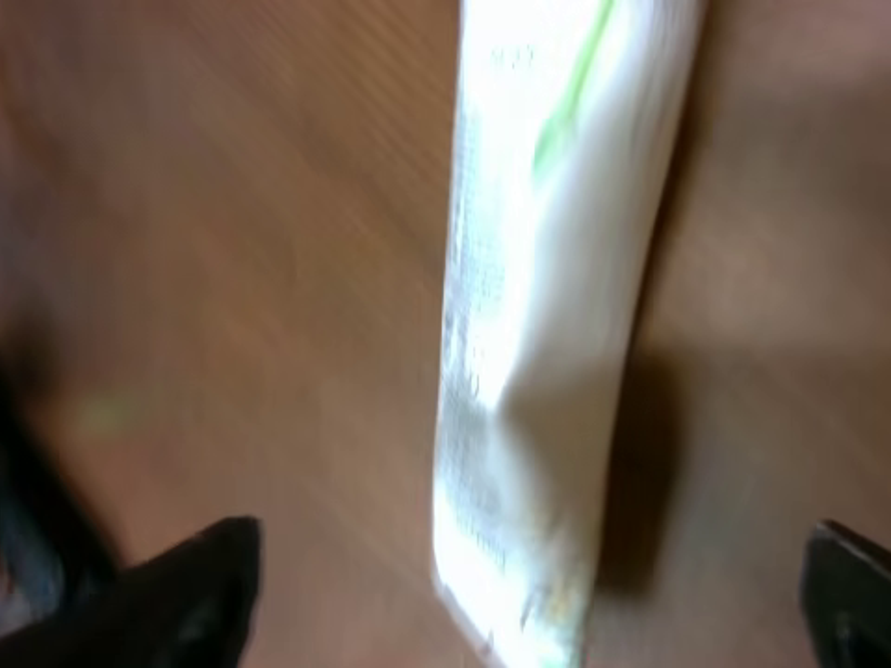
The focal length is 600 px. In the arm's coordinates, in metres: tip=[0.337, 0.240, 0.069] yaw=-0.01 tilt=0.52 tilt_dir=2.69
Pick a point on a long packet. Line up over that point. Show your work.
Long packet: at (561, 325)
Going straight down, the gripper lands at: (665, 406)
Offset right in the image ≈ -0.021 m
Offset up in the image ≈ 0.024 m
Image right, in the arm's axes = (cos(yaw), sin(yaw)) = (cos(-0.01), sin(-0.01)) = (1.000, -0.010)
Image up, in the arm's axes = (-sin(yaw), cos(yaw)) = (0.010, 1.000)
Move = offset right × image right + offset up × image up = -0.021 × (1.000, -0.010) + 0.024 × (0.010, 1.000) = (-0.021, 0.024) m
New position = tip + move = (0.337, 0.240) + (-0.021, 0.024) = (0.316, 0.264) m
Distance to move = √((-0.021)² + 0.024²) = 0.032 m
Lined up to begin with (within 0.02 m)? 0.032 ≥ 0.02, so no
